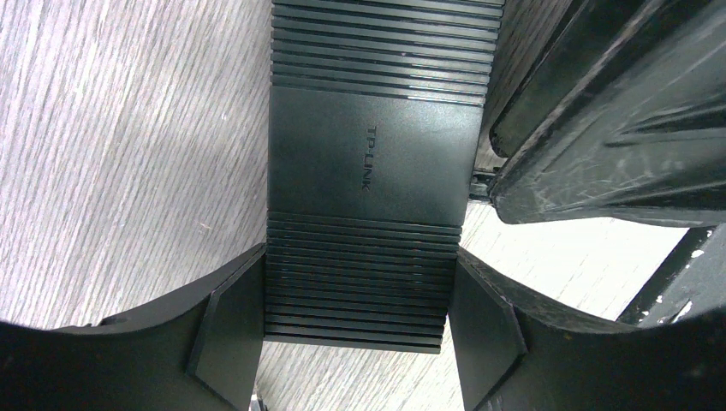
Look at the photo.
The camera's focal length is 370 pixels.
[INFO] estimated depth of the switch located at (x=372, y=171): 0.12 meters
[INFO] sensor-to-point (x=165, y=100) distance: 0.13 meters
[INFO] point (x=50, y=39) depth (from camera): 0.12 meters
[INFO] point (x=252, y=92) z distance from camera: 0.13 meters
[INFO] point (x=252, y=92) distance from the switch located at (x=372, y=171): 0.05 meters
